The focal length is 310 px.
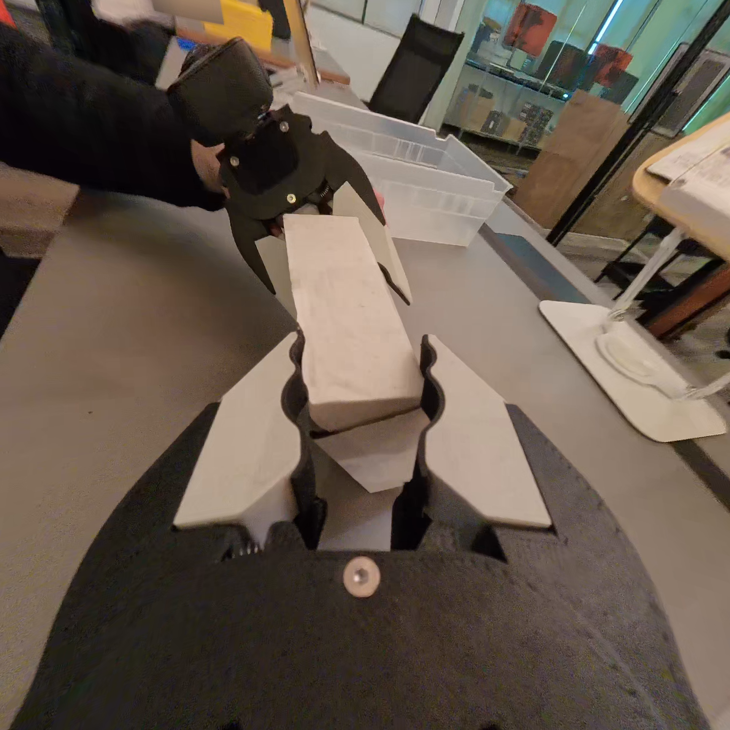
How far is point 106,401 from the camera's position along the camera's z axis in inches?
8.05

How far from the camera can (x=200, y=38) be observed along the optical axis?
4.160ft

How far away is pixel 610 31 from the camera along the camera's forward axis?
401.1cm

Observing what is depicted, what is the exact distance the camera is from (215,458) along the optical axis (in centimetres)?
7.4

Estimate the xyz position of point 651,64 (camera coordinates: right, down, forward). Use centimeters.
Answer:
(371.2, -390.4, 397.4)

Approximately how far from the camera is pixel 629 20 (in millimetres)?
3911

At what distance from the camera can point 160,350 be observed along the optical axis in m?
0.239

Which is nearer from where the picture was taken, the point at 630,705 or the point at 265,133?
the point at 630,705

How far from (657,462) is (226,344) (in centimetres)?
43.0

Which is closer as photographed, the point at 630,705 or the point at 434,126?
the point at 630,705

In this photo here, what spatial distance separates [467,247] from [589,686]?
547mm

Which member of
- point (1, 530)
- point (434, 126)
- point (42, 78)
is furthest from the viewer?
point (434, 126)

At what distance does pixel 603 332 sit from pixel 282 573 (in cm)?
54.1

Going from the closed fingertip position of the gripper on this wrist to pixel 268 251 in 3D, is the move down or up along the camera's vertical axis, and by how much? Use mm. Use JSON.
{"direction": "up", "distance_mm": 70}

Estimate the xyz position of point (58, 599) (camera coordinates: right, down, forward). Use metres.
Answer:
(-0.143, 0.109, 0.142)

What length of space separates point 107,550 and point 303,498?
3.7 centimetres

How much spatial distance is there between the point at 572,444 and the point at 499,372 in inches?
3.71

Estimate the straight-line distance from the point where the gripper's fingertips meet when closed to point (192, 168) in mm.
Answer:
256

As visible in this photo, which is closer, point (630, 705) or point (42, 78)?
point (630, 705)

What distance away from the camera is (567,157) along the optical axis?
2.761m

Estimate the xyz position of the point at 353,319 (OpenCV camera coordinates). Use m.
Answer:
(-0.005, -0.021, 0.141)

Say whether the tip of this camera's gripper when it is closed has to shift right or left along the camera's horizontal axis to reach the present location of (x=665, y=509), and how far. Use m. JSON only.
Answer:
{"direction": "right", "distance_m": 0.268}

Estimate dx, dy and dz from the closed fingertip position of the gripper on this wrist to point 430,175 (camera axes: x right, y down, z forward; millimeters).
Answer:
(84, -227, 238)

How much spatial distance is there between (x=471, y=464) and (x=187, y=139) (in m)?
0.338

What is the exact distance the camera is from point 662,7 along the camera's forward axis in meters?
3.773

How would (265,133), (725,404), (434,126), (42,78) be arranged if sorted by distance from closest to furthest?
(265,133), (42,78), (725,404), (434,126)

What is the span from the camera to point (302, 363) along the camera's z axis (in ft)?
0.403
